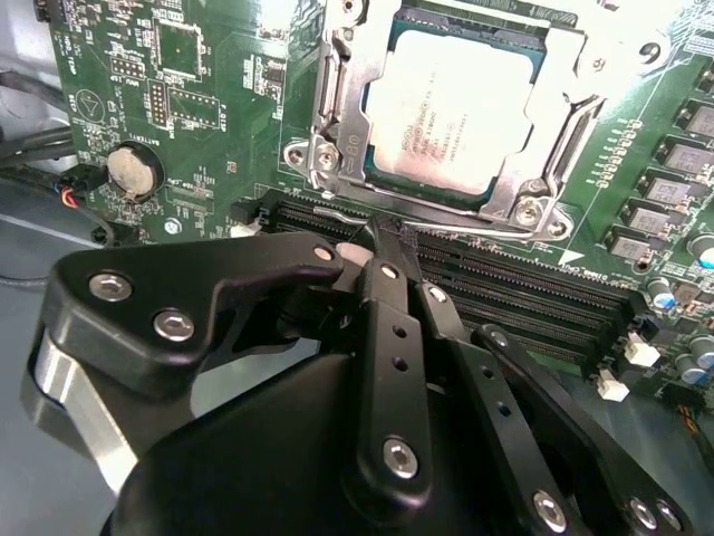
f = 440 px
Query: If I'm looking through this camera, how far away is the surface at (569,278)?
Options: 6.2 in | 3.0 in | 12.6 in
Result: 6.2 in
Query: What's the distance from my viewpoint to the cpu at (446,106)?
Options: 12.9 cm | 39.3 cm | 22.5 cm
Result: 12.9 cm
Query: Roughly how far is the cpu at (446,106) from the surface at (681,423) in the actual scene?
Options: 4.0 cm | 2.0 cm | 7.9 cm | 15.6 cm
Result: 15.6 cm
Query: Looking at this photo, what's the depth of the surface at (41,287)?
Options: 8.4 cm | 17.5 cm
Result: 17.5 cm
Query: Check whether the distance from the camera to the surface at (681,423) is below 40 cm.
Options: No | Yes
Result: Yes
